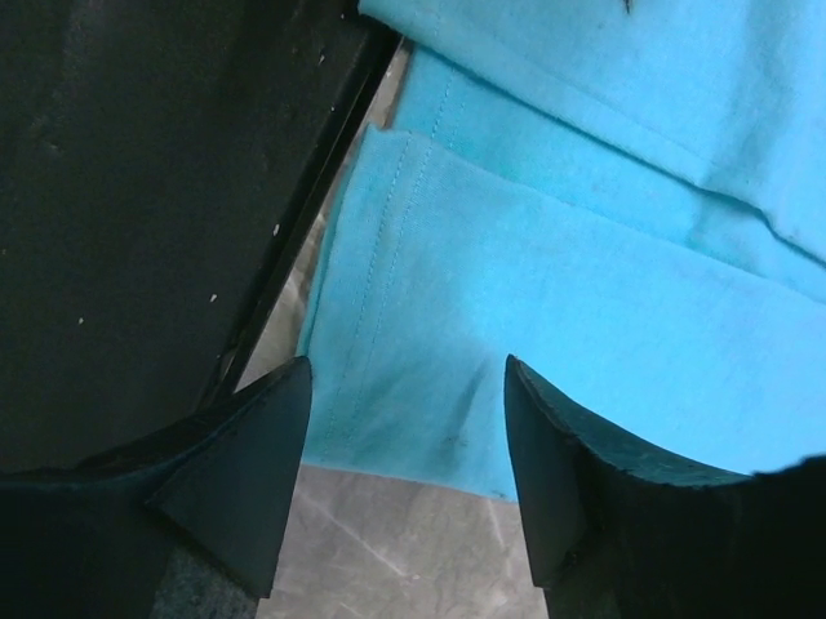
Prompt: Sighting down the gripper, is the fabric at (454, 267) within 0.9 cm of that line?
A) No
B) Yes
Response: A

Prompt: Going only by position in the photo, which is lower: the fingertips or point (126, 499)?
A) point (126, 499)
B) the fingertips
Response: A

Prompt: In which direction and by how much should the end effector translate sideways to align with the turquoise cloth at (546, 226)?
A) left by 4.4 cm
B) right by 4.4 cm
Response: B

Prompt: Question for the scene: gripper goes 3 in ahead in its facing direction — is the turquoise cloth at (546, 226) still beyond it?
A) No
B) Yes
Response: A

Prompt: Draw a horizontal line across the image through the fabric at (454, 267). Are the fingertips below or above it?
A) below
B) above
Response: A

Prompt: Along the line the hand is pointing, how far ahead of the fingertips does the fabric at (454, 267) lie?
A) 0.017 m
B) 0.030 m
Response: B

